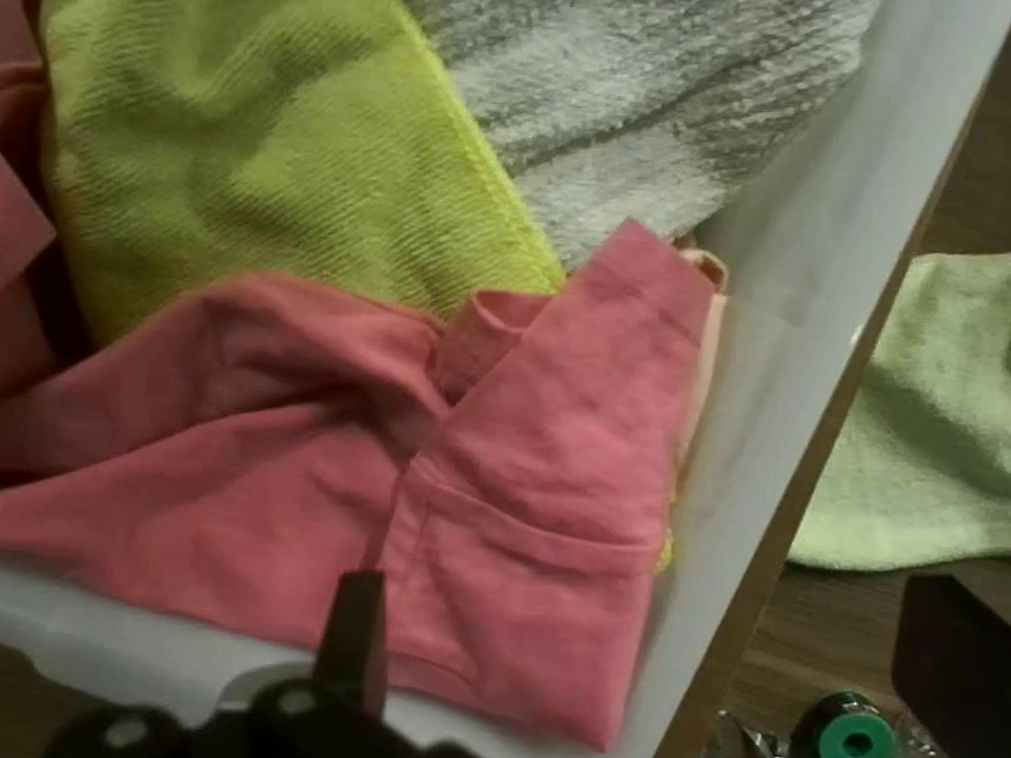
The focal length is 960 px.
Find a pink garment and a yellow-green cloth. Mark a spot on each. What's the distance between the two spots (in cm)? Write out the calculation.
Pink garment: pixel (240, 508), depth ≈ 27.1 cm
Yellow-green cloth: pixel (279, 171), depth ≈ 24.5 cm
Difference in the image plane ≈ 8.9 cm
Depth difference = 27.1 - 24.5 = 2.6 cm
Distance = √(difference in the image plane² + depth difference²) = √(8.9² + 2.6²) = 9.3 cm
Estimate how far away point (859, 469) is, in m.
0.593
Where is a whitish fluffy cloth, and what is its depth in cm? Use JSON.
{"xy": [670, 104], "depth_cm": 25.4}
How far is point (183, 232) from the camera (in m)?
0.255
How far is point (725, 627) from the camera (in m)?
0.346
